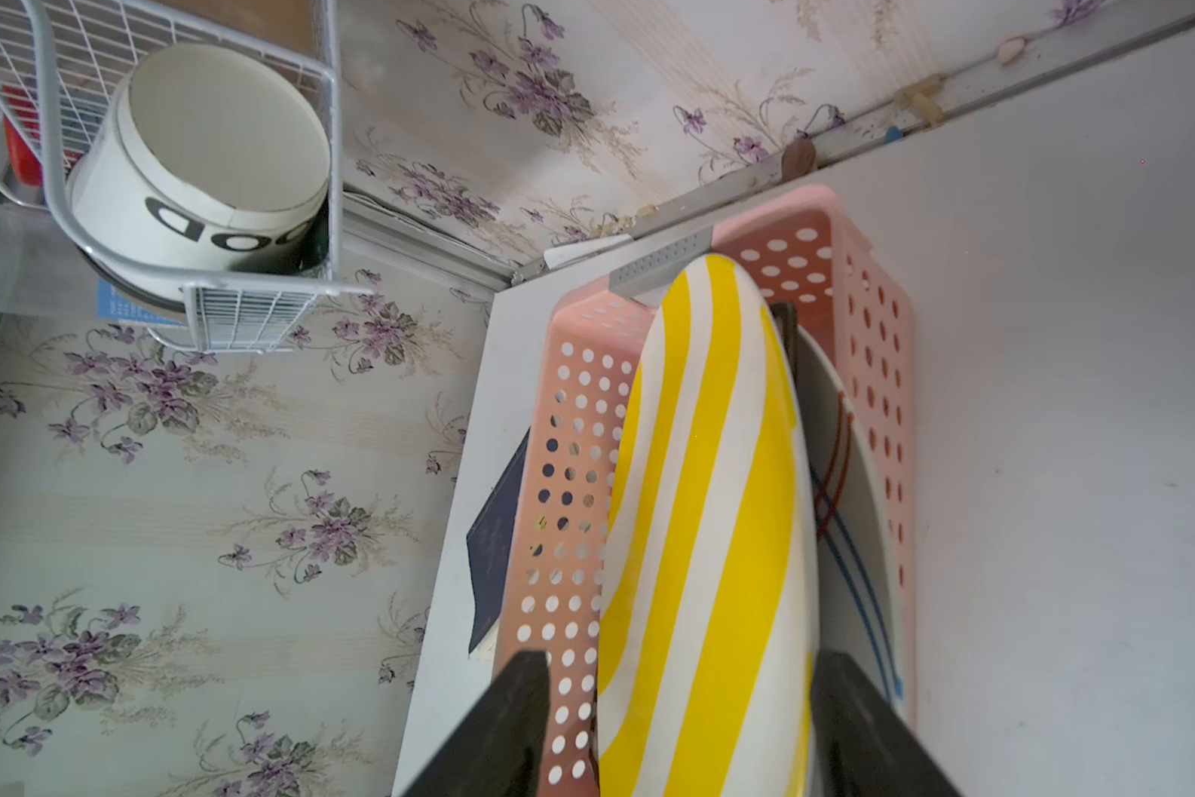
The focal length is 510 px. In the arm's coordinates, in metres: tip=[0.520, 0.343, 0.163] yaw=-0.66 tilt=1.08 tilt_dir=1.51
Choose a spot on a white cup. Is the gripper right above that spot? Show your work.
White cup: pixel (201, 167)
Where the gripper would land: (971, 634)
Offset right in the picture: about -0.148 m
Offset up in the picture: about 0.148 m
Picture right, in the arm's axes = (cos(yaw), sin(yaw)) = (cos(-0.66), sin(-0.66)) = (0.790, -0.613)
Picture up, in the arm's axes = (-sin(yaw), cos(yaw)) = (0.613, 0.790)
Move = offset right * picture right + offset up * picture up = -0.148 * (0.790, -0.613) + 0.148 * (0.613, 0.790) = (-0.026, 0.208) m
Goal = tip + move = (0.520, 0.343) + (-0.026, 0.208) = (0.494, 0.551) m
Distance to move = sqrt((-0.026)^2 + 0.208^2) = 0.210 m
Lined up (within 0.02 m)? 0.210 >= 0.02, so no
